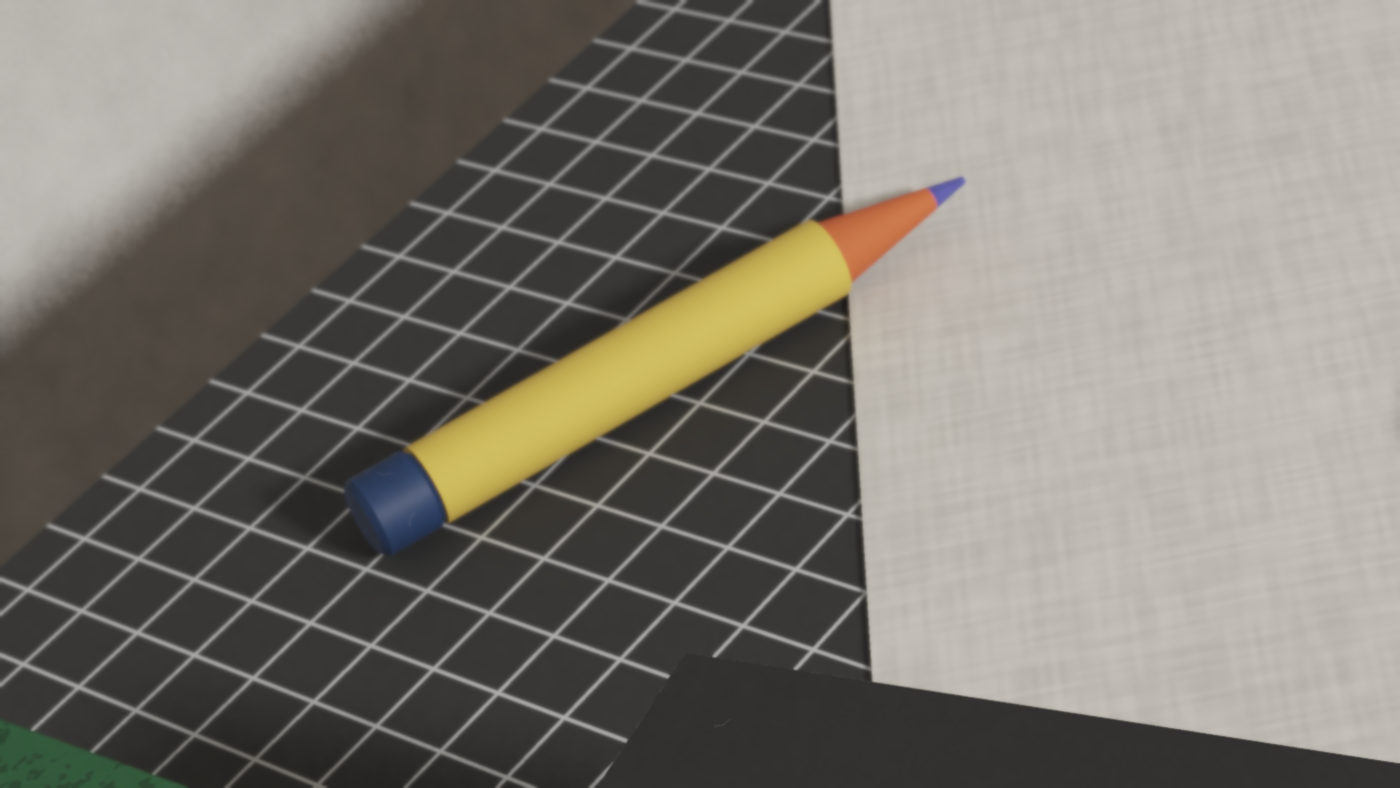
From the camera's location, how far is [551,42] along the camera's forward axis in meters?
0.887

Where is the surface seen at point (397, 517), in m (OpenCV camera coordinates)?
(-0.044, 0.018, 0.529)

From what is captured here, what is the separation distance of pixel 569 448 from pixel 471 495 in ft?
0.055

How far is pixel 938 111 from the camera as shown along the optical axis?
592 mm

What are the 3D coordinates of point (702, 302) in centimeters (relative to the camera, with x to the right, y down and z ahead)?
(0.0, -1.4, 54.5)

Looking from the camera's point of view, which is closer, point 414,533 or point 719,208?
point 414,533

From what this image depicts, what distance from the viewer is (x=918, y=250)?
56.3cm

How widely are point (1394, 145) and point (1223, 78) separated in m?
0.036

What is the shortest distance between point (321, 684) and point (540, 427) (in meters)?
0.050

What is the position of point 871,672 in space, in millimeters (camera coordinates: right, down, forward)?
(23, 38, 491)

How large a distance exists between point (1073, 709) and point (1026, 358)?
0.077 m

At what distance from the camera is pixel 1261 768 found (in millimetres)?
370

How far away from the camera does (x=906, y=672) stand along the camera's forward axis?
488 millimetres

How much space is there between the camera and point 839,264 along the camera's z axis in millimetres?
550

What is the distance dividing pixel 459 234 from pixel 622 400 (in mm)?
73

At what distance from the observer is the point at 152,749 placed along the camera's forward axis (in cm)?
51.7

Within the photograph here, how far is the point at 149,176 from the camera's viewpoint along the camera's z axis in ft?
2.612

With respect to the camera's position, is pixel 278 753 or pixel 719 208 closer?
pixel 278 753

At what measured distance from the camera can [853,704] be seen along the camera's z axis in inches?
15.47

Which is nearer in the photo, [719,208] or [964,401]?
[964,401]
